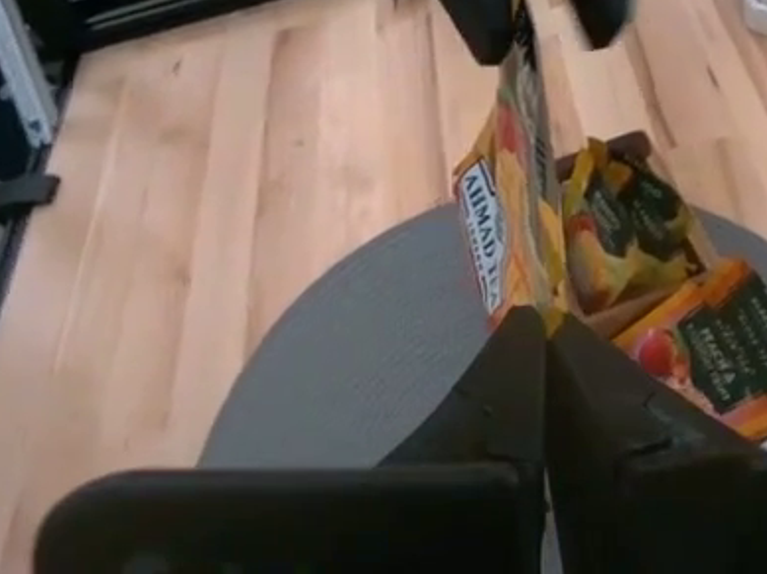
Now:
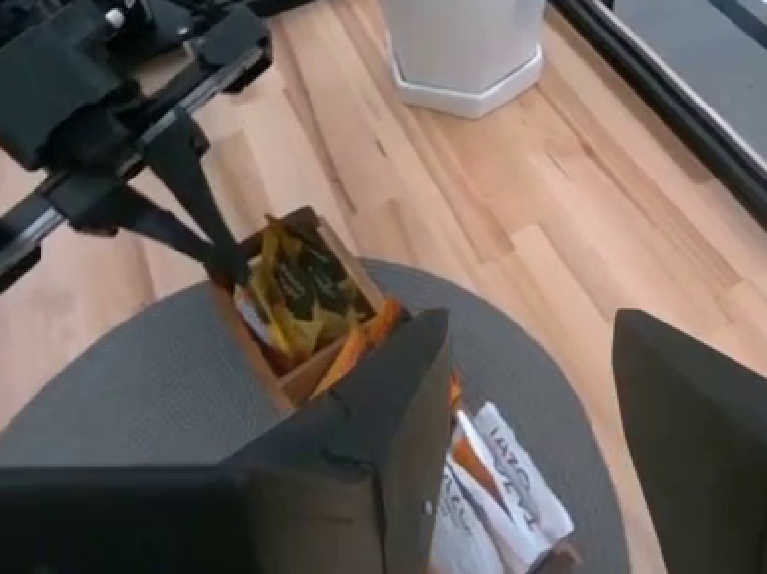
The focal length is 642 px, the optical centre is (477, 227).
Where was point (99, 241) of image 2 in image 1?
[403, 129]
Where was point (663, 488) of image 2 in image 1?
on the gripper
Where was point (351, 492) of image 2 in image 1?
on the gripper
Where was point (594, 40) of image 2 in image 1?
out of view
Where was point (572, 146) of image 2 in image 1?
out of view
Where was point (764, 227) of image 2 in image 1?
out of view
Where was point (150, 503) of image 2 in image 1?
on the gripper
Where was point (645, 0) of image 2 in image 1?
out of view
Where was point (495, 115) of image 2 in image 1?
out of view
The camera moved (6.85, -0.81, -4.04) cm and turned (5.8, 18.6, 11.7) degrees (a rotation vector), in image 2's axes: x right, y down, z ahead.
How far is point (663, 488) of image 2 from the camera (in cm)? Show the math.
Same point in image 1: it moves with the camera, so can't triangulate
Depth by eye ≈ 8.6 cm
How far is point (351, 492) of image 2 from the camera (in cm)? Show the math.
Same point in image 1: it moves with the camera, so can't triangulate
Depth by eye ≈ 4.7 cm
